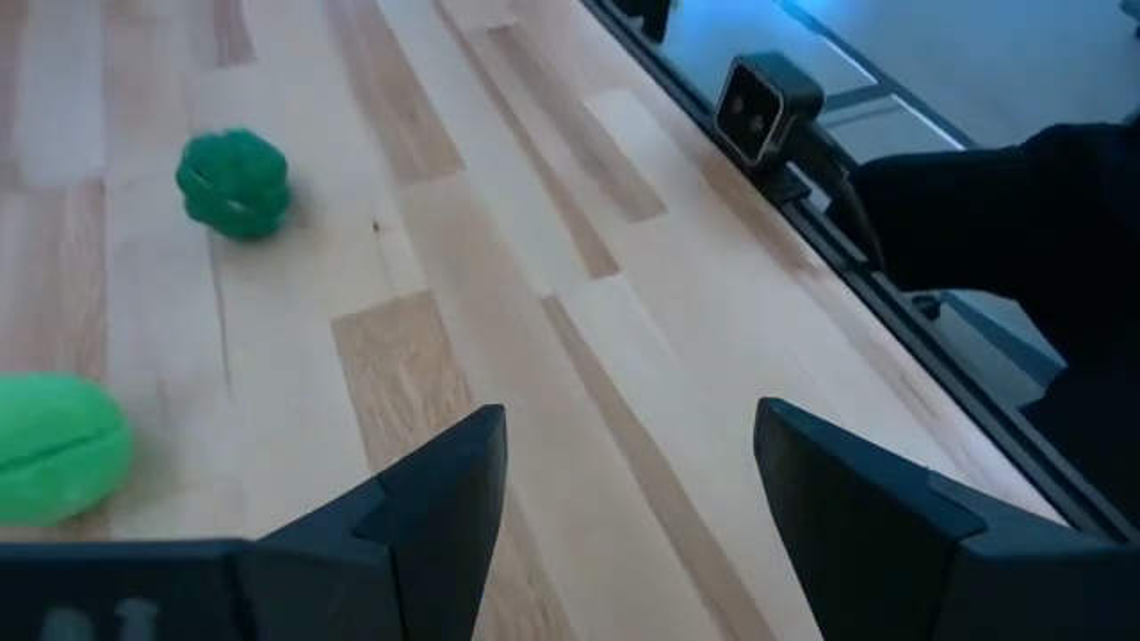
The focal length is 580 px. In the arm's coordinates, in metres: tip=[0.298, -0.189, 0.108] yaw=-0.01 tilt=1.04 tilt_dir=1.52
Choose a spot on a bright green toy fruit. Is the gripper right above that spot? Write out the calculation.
Bright green toy fruit: at (65, 433)
Going straight down, the gripper lands at: (584, 595)
Error right in the image ~ -0.170 m
Error up in the image ~ 0.035 m
Image right, in the arm's axes = (cos(yaw), sin(yaw)) = (cos(-0.01), sin(-0.01)) = (1.000, -0.010)
Image up, in the arm's axes = (-sin(yaw), cos(yaw)) = (0.010, 1.000)
Move = error right * image right + error up * image up = -0.170 * (1.000, -0.010) + 0.035 * (0.010, 1.000) = (-0.170, 0.037) m
New position = tip + move = (0.298, -0.189) + (-0.170, 0.037) = (0.128, -0.152) m
Length of the move = sqrt((-0.170)**2 + 0.037**2) = 0.174 m
Lined up (within 0.02 m)? 0.174 >= 0.02, so no
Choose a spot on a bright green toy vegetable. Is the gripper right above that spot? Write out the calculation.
Bright green toy vegetable: at (232, 168)
Going straight down, the gripper lands at: (584, 595)
Error right in the image ~ -0.161 m
Error up in the image ~ 0.163 m
Image right, in the arm's axes = (cos(yaw), sin(yaw)) = (cos(-0.01), sin(-0.01)) = (1.000, -0.010)
Image up, in the arm's axes = (-sin(yaw), cos(yaw)) = (0.010, 1.000)
Move = error right * image right + error up * image up = -0.161 * (1.000, -0.010) + 0.163 * (0.010, 1.000) = (-0.159, 0.165) m
New position = tip + move = (0.298, -0.189) + (-0.159, 0.165) = (0.139, -0.024) m
Length of the move = sqrt((-0.159)**2 + 0.165**2) = 0.229 m
Lined up (within 0.02 m)? 0.229 >= 0.02, so no
